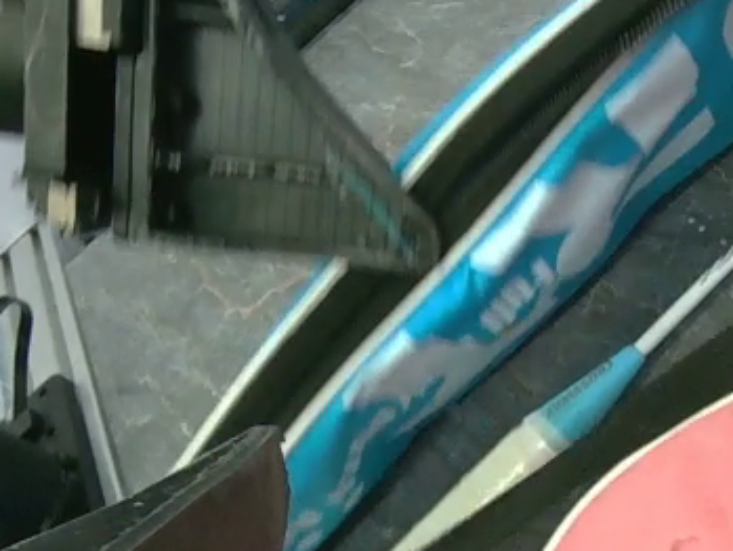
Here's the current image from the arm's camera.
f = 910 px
In the real scene, the point at [679, 484] and the blue racket at [593, 396] are separated by 0.07 metres, point to point.
The estimated depth of the blue racket at [593, 396] from the camera is 0.33 metres.
The camera depth at the point at [524, 255] is 0.27 metres.
Looking through the camera, the point at [729, 499] is about 0.24 metres away.
Of the point at [679, 484] and the point at [442, 99], the lower depth value goes to the point at [679, 484].
